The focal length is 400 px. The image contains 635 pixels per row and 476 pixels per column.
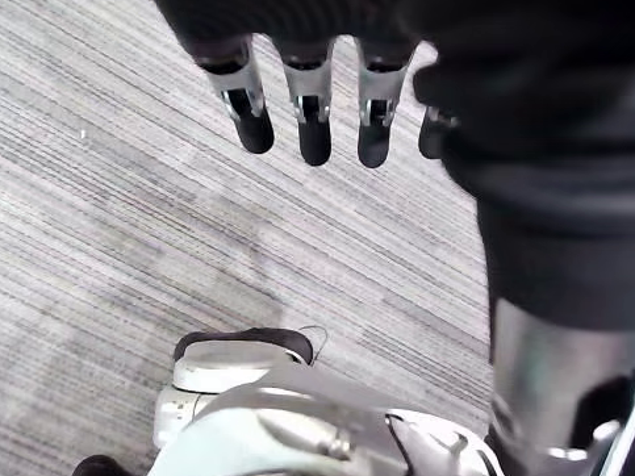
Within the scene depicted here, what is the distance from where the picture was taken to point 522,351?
79 mm

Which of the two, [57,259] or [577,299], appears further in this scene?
[57,259]

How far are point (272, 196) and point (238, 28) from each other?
490 millimetres

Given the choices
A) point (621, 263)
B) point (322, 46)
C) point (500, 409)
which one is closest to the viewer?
point (621, 263)

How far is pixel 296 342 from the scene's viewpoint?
1.757 ft

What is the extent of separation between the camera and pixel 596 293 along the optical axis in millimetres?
65

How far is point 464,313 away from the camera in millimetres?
593

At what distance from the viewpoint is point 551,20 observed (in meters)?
0.05

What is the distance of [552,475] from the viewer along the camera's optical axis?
0.10 metres

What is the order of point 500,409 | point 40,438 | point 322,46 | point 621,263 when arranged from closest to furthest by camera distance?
point 621,263 < point 500,409 < point 322,46 < point 40,438

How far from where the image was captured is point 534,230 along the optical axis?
0.06 meters

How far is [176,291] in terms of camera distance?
1.794ft

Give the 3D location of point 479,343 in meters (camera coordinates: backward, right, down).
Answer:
(-0.591, 0.252, 0.164)

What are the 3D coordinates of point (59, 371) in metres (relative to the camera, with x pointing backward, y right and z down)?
(-0.519, -0.315, 0.165)

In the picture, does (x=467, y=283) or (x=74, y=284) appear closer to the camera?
(x=74, y=284)

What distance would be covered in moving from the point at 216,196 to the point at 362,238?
21.3cm

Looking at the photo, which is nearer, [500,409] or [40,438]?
[500,409]

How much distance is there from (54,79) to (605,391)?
25.92 inches

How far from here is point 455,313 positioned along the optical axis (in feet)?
1.94

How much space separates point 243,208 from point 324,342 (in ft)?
0.72

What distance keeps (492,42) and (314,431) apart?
11.5 cm

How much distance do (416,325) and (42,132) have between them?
1.831ft

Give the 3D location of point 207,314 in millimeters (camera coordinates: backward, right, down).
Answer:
(-548, -147, 104)
